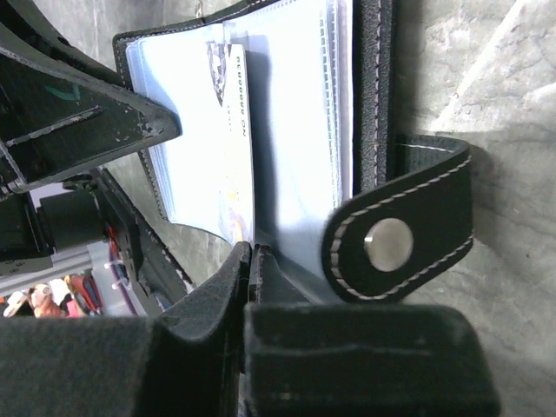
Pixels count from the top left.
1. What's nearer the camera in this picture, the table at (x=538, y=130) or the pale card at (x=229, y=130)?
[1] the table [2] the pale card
1
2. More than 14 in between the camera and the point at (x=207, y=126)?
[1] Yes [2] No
2
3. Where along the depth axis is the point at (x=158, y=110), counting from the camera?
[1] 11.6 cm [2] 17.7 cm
2
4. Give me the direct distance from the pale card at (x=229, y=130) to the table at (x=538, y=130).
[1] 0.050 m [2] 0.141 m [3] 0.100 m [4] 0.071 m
3
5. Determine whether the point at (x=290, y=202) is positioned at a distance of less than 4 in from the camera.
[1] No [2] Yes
1
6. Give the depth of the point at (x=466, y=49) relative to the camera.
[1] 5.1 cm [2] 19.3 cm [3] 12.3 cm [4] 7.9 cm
4
